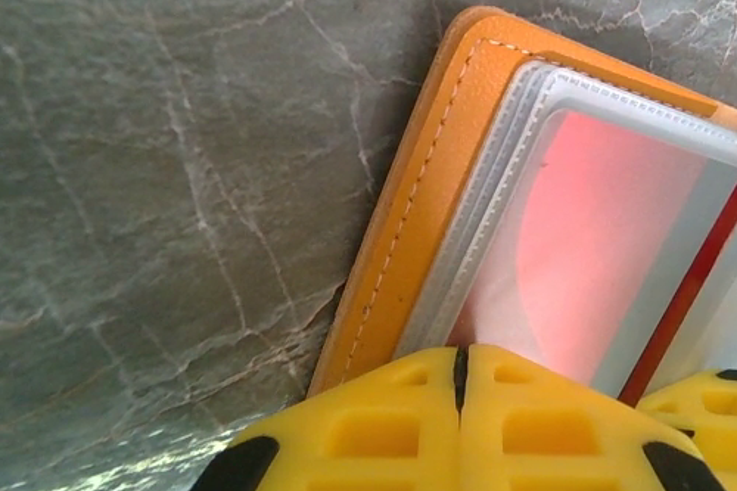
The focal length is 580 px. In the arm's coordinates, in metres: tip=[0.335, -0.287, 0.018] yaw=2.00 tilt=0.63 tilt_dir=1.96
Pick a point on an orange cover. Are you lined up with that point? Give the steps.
Orange cover: pixel (488, 42)
Going straight down, the gripper lands at: (425, 341)
Offset right in the picture ≈ 0.009 m
Offset up in the picture ≈ 0.053 m
Picture right, in the arm's axes = (cos(yaw), sin(yaw)) = (cos(2.00), sin(2.00)) = (-0.416, 0.909)
Picture up, in the arm's axes = (-sin(yaw), cos(yaw)) = (-0.909, -0.416)
Move = offset right × picture right + offset up × picture up = 0.009 × (-0.416, 0.909) + 0.053 × (-0.909, -0.416) = (-0.052, -0.014) m
New position = tip + move = (0.335, -0.287) + (-0.052, -0.014) = (0.283, -0.301) m
Distance to move = √((-0.052)² + (-0.014)²) = 0.054 m
Lined up (within 0.02 m)? 0.054 ≥ 0.02, so no
